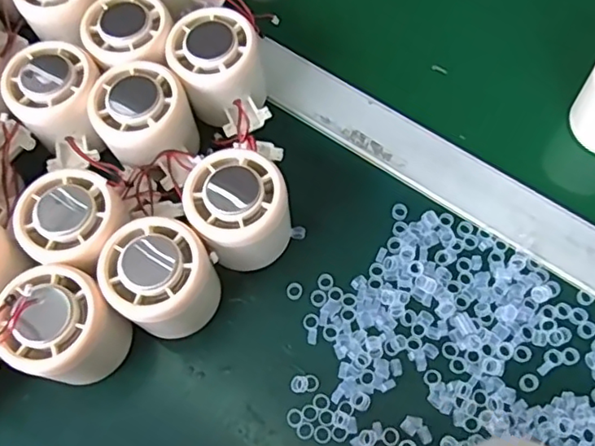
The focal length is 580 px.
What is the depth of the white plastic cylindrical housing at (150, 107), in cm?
35.3
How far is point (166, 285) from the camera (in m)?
0.298
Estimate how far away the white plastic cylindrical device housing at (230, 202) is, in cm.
33.8
